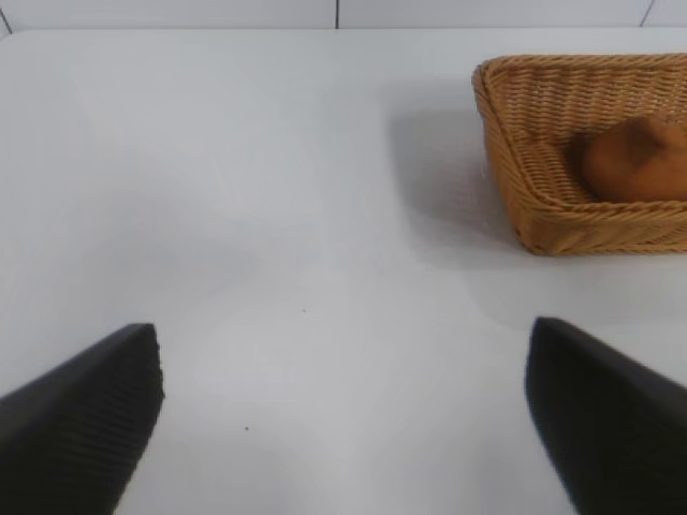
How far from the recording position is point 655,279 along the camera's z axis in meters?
0.456

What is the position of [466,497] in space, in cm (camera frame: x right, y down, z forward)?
(7.1, 15.5, 34.1)

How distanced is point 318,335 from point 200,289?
0.331 ft

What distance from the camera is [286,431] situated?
0.362 meters

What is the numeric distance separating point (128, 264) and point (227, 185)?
0.373 feet

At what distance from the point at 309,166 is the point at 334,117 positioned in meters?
0.079

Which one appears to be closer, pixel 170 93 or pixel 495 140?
pixel 495 140

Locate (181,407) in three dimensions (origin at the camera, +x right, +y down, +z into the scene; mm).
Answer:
(-112, 109, 370)

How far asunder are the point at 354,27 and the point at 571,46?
26.5 cm

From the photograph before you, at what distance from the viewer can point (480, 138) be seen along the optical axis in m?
0.562

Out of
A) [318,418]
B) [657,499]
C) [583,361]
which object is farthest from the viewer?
[318,418]

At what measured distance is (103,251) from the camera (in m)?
0.453

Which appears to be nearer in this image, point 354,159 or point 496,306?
point 496,306

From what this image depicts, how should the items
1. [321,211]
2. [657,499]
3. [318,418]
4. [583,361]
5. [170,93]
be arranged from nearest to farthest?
1. [657,499]
2. [583,361]
3. [318,418]
4. [321,211]
5. [170,93]

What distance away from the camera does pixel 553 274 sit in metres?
0.455

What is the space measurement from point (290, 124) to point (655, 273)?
360 mm

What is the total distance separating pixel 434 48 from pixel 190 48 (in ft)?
0.935

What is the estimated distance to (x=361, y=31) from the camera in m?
0.681

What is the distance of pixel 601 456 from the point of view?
0.313 ft

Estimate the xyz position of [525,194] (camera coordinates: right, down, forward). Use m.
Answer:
(0.125, -0.035, 0.397)

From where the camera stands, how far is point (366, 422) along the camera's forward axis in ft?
1.209

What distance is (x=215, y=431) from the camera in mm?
361

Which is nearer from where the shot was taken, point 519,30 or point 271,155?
point 271,155
